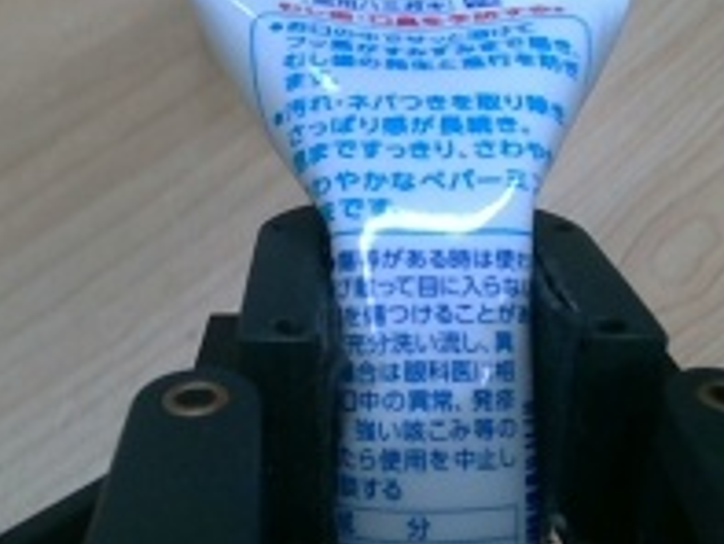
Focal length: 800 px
Need the farther of the point at [203, 270] and the point at [464, 446] from the camera. Tell me briefly.
My answer is the point at [203, 270].
Tell me how far it is between the point at [273, 490] and the printed tube at [417, 137]. In millimeters, please. Tell me briefly.
About 42 millimetres.
Along the viewing direction, how far away is the point at [538, 79] in millimeters? Tell me briefly.
The point at [538, 79] sits about 94 millimetres away.
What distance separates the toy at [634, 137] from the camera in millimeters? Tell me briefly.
I can't tell, because I don't see any toy.
